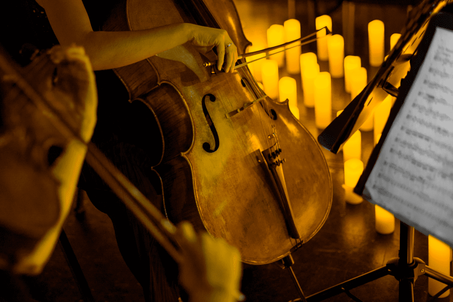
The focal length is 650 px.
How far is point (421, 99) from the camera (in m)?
1.209
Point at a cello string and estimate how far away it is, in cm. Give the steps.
Pixel: (255, 99)
Edges: (242, 67), (269, 147)
Span in the image = √((269 - 242)² + (147 - 67)²) = 84 px
Physical span ≈ 22.6 cm
Distance from the camera = focal length × physical span / span in the image = 650 × 22.6 / 84 = 174.9 cm
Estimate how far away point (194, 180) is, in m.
1.547
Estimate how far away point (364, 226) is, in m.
1.948
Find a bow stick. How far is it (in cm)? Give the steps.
Pixel: (276, 47)
Edges: (204, 66), (331, 32)
Span in the image = √((331 - 204)² + (66 - 32)²) = 131 px
Physical span ≈ 35.3 cm
Distance from the camera = focal length × physical span / span in the image = 650 × 35.3 / 131 = 175.2 cm
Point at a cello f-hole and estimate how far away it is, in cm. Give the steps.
Pixel: (210, 124)
Edges: (207, 93), (212, 151)
Span in the image = √((212 - 207)² + (151 - 93)²) = 58 px
Physical span ≈ 14.4 cm
Distance from the camera = focal length × physical span / span in the image = 650 × 14.4 / 58 = 161.4 cm
